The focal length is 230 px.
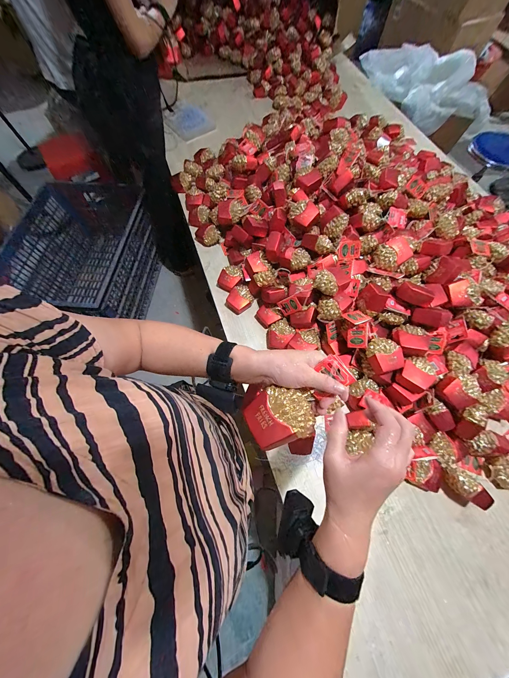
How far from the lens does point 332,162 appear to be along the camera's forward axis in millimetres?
688

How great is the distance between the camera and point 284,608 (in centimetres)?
23.6

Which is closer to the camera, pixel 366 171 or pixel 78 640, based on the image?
pixel 78 640

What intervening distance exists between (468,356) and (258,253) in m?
0.61

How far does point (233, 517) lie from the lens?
26.5cm

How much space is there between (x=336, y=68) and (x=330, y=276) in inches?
54.71

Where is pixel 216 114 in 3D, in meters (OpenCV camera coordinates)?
(-0.171, -1.013, 1.019)

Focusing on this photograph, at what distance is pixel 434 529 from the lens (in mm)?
507

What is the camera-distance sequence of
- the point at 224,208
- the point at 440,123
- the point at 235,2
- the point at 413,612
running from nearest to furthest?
the point at 413,612 → the point at 224,208 → the point at 235,2 → the point at 440,123

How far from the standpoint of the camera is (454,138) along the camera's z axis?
1380 millimetres

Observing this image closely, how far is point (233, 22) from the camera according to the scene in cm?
117.7

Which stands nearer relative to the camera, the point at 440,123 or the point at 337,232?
the point at 337,232

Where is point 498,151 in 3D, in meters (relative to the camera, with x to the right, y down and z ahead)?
(1.356, -1.040, 1.257)

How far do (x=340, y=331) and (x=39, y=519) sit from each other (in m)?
0.61

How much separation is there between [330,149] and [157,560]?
970mm

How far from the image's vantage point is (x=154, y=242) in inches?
51.80

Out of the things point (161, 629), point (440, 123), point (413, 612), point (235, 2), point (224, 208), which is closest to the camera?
point (161, 629)

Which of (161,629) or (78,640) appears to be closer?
(78,640)

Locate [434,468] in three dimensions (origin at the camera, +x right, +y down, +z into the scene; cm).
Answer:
(40.6, 29.3, 51.1)

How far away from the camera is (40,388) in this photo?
16.0cm

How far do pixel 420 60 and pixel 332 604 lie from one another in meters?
2.55

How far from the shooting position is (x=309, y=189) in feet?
2.30

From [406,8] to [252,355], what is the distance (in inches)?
110.33
